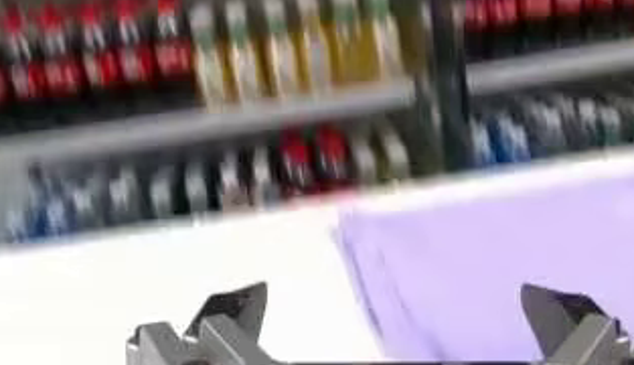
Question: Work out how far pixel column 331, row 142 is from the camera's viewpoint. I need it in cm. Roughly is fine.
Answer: 142 cm

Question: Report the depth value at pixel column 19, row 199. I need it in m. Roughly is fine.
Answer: 1.47 m

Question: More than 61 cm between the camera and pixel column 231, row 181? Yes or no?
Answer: Yes

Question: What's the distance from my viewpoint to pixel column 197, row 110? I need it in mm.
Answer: 1342 mm

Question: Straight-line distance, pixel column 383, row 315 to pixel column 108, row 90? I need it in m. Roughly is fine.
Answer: 1.05 m

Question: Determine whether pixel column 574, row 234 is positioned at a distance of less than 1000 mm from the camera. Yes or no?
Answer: Yes

